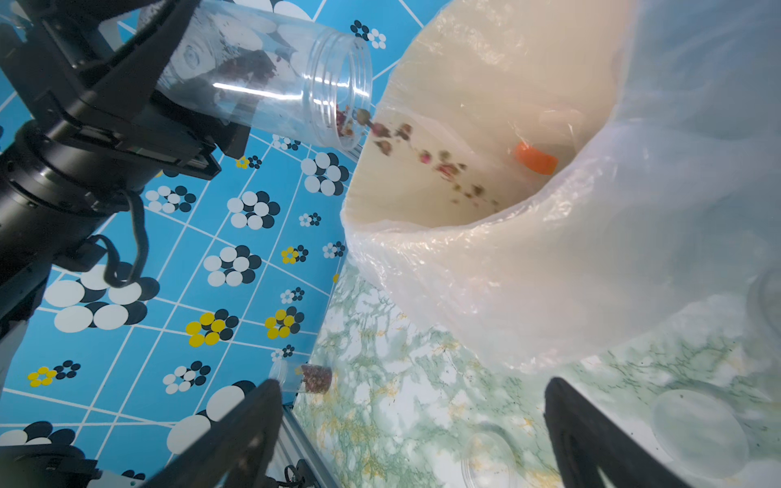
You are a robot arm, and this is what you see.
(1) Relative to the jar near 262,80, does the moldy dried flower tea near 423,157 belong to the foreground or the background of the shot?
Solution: the background
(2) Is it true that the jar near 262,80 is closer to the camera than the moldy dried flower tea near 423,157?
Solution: yes
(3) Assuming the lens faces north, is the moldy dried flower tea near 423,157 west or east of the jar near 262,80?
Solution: east
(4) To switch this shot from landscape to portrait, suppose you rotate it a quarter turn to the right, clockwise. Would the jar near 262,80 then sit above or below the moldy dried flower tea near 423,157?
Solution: above
